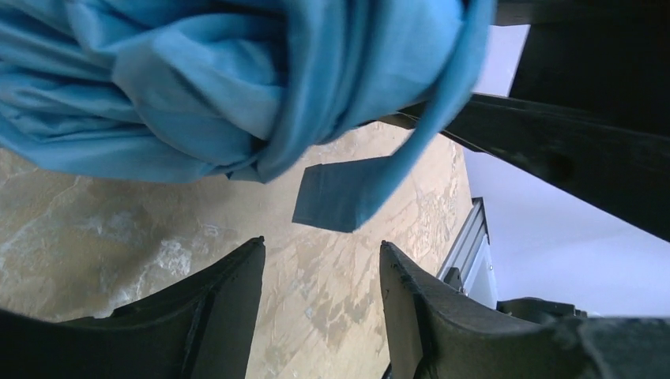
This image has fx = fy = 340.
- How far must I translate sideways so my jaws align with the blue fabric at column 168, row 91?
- Left 15 millimetres
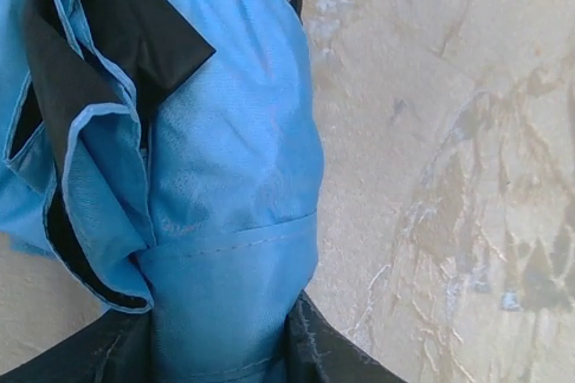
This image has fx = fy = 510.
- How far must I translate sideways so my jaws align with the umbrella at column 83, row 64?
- Left 22 millimetres
